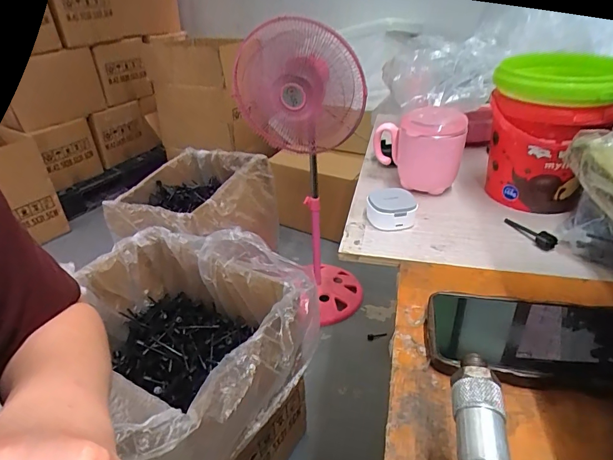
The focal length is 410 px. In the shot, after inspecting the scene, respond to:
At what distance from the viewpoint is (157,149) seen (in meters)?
2.350

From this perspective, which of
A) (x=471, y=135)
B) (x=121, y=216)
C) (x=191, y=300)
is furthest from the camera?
(x=121, y=216)

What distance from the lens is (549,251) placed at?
0.416 metres

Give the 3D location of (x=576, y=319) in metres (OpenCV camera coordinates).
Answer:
(0.311, 0.103, 0.469)

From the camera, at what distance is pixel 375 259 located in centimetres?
42.3

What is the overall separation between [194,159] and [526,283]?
1271 millimetres

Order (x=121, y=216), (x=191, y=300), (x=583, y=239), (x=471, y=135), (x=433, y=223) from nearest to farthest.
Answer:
1. (x=583, y=239)
2. (x=433, y=223)
3. (x=471, y=135)
4. (x=191, y=300)
5. (x=121, y=216)

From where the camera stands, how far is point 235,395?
1.903 feet

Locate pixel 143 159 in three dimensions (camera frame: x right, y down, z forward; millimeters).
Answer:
(-935, -403, 2334)

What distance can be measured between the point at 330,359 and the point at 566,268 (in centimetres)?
86.1

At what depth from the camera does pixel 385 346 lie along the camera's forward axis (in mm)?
1197

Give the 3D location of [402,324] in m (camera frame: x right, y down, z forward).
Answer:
(0.079, 0.077, 0.334)

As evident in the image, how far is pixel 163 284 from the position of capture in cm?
102.4

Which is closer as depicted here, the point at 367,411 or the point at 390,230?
the point at 390,230

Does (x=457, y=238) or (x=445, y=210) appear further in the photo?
(x=445, y=210)

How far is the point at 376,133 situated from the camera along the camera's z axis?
53.9 centimetres

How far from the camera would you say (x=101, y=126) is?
218.8 cm

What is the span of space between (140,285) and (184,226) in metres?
0.187

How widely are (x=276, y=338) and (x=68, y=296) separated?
0.436 meters

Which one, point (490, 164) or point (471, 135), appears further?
point (471, 135)

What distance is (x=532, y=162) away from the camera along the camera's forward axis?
0.448 metres

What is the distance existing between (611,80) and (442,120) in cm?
15.9

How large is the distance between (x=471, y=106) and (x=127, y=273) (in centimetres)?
76.2
